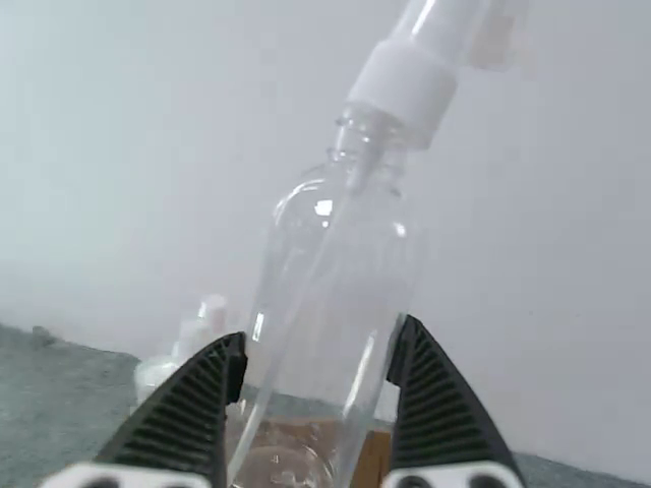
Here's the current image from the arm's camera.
<question>Depth to the spot at pixel 630,289, please. [centimetres]</question>
<answer>Approx. 39.3 centimeters</answer>
<question>I want to know how far the spot at pixel 515,170 is from the camera. [centimetres]</question>
<answer>Approx. 40.5 centimeters</answer>
<question>Is the spot at pixel 552,368 less than 30 centimeters from the camera? Reply YES or NO.</question>
<answer>NO</answer>
